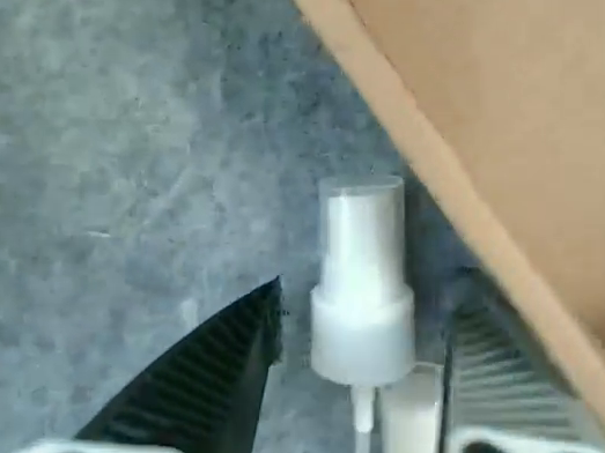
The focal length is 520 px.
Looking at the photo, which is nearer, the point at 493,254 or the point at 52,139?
the point at 493,254

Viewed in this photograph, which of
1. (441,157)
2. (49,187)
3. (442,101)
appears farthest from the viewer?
(49,187)

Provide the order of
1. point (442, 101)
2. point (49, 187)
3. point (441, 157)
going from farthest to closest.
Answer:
1. point (49, 187)
2. point (442, 101)
3. point (441, 157)

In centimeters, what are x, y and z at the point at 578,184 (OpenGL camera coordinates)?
(5.6, 0.9, -10.6)

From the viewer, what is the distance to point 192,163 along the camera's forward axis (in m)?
0.121

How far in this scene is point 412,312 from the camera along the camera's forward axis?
0.356 feet

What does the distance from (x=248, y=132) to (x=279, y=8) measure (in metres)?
0.027

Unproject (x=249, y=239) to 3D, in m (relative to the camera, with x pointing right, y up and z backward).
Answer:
(-0.013, -0.003, -0.124)

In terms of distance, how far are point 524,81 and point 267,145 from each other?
0.178 ft

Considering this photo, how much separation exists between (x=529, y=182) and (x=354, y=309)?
4.5cm

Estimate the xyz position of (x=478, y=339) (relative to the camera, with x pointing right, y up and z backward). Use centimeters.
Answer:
(3.4, -2.2, -10.2)

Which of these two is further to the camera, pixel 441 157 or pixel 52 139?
pixel 52 139

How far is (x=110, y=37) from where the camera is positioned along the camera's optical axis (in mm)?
115

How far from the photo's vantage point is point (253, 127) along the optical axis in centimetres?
11.6

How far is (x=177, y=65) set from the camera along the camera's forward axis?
0.376 feet

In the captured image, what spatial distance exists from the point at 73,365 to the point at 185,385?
6.3 cm

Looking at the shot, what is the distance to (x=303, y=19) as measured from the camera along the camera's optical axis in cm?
10.8

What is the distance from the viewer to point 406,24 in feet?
0.337

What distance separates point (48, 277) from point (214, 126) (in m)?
0.061

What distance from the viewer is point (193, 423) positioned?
8.8cm

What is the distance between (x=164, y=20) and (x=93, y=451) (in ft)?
0.278

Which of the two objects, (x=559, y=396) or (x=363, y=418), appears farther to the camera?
(x=363, y=418)

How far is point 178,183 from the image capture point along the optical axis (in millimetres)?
123
